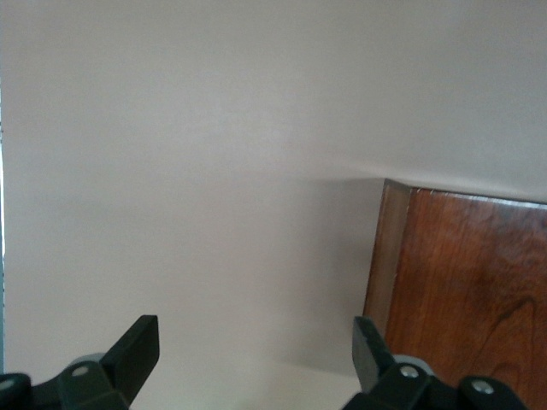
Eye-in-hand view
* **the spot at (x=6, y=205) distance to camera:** 74.8 cm
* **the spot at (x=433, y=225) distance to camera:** 40.0 cm
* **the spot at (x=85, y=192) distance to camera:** 71.1 cm
